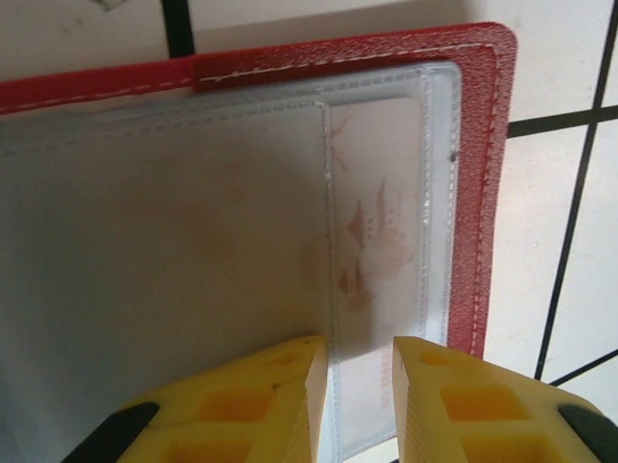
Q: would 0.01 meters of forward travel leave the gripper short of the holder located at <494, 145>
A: yes
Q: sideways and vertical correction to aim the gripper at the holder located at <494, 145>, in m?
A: right: 0.029, up: 0.039
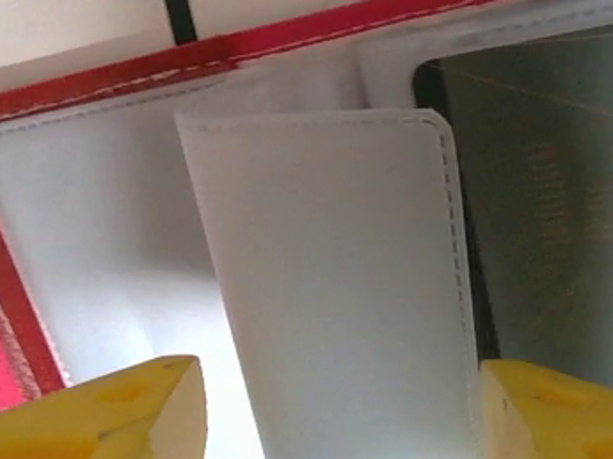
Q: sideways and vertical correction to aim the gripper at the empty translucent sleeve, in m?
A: left: 0.001, up: 0.014
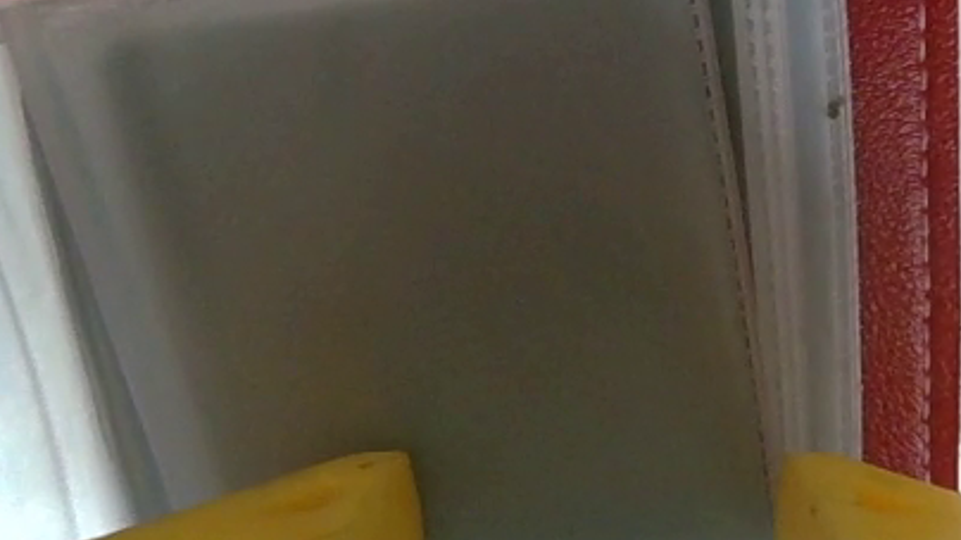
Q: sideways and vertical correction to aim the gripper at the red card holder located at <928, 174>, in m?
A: right: 0.033, up: 0.029
